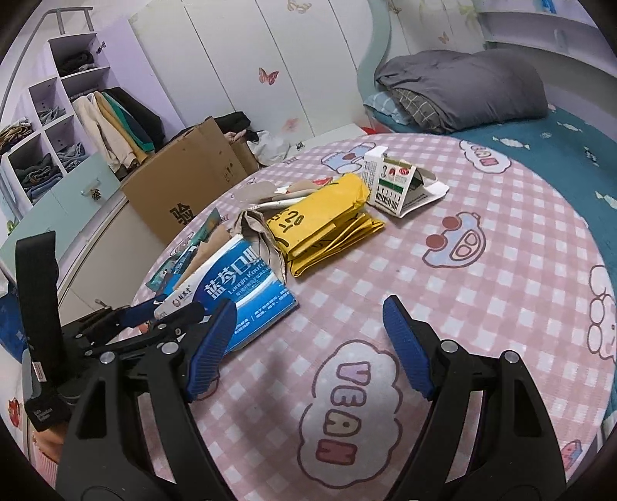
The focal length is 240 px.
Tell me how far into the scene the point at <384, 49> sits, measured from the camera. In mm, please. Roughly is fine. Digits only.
1076
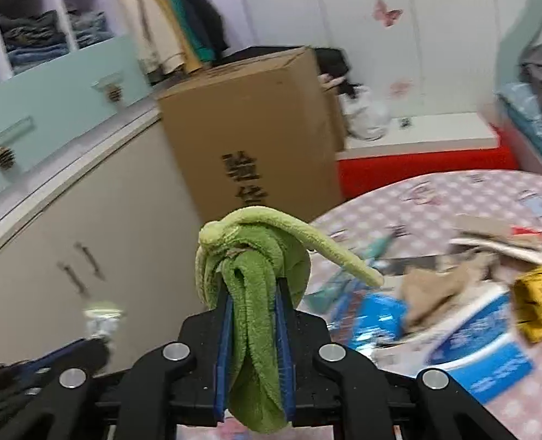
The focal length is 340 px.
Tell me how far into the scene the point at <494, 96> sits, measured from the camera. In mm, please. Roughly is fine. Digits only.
1244
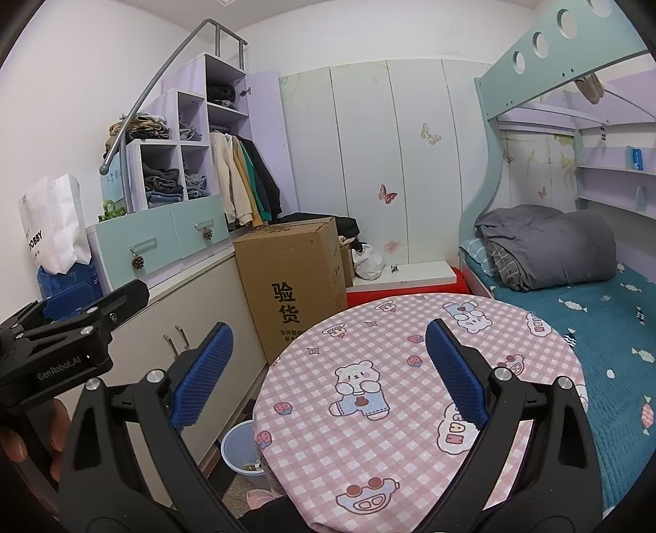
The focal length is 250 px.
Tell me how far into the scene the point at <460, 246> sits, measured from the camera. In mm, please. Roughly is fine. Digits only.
1610
